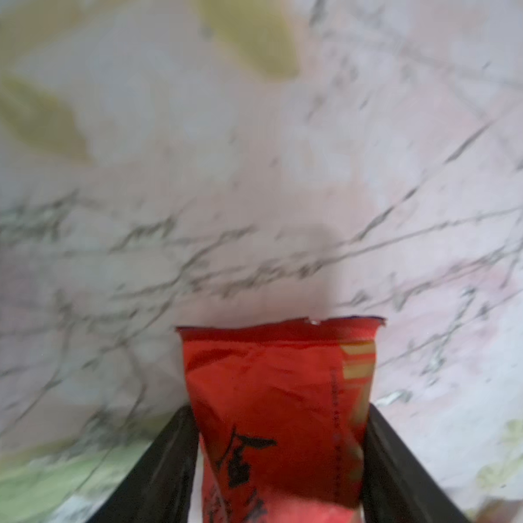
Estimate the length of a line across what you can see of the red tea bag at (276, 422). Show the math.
Physical size: about 4.7 cm
Opposite edges: (197, 425), (366, 419)
Apparent size = sqrt((366 - 197)^2 + (425 - 419)^2) = 169 px
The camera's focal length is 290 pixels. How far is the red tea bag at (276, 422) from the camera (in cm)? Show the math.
Distance from the camera = focal length * physical size / apparent size = 290 * 4.7 / 169 = 8.1 cm
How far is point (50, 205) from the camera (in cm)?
6.7
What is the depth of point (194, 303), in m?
0.08
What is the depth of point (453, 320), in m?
0.12
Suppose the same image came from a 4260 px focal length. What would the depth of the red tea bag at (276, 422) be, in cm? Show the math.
Distance from the camera = focal length * physical size / apparent size = 4260 * 4.7 / 169 = 118.5 cm
